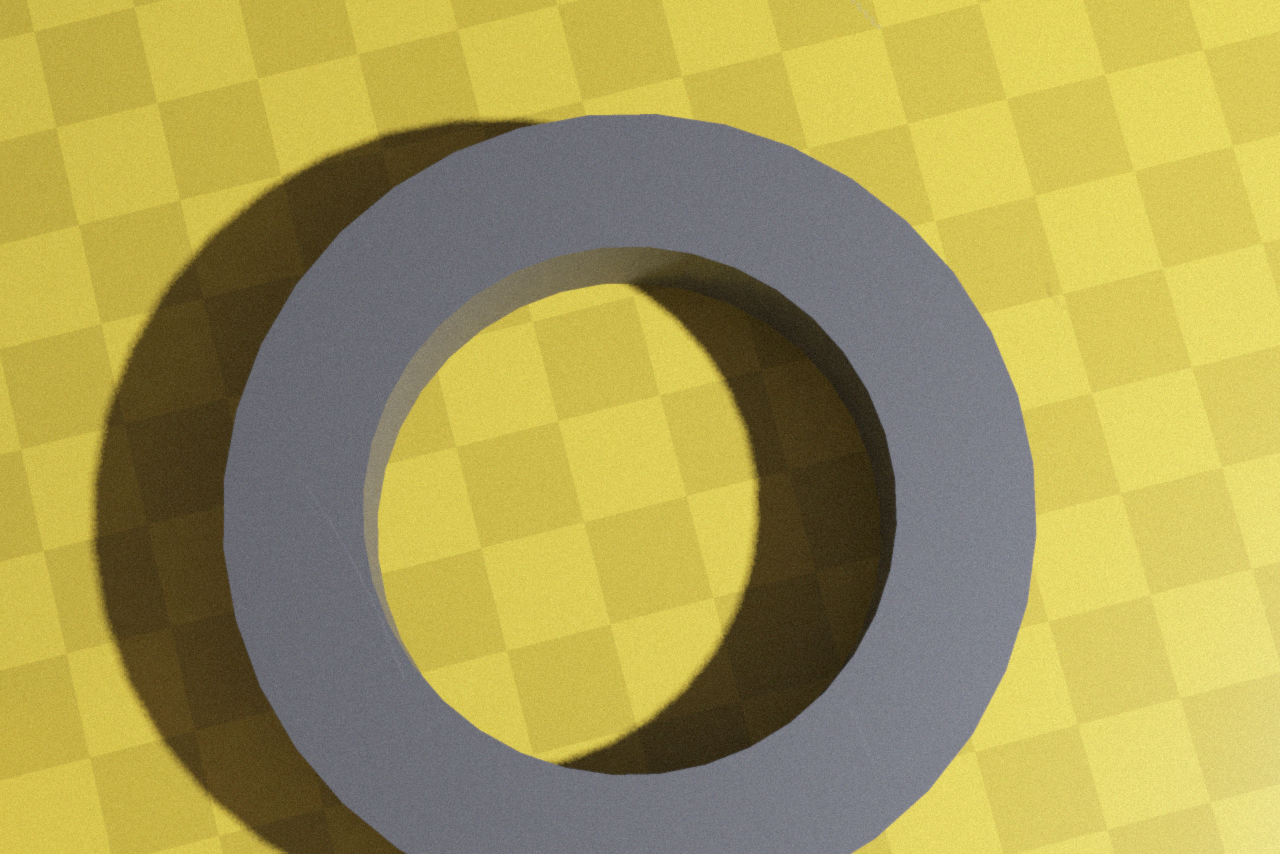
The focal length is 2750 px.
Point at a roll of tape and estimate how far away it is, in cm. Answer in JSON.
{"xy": [711, 243], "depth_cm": 39.7}
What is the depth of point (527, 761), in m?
0.39
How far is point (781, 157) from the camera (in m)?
0.40
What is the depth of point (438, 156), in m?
0.42
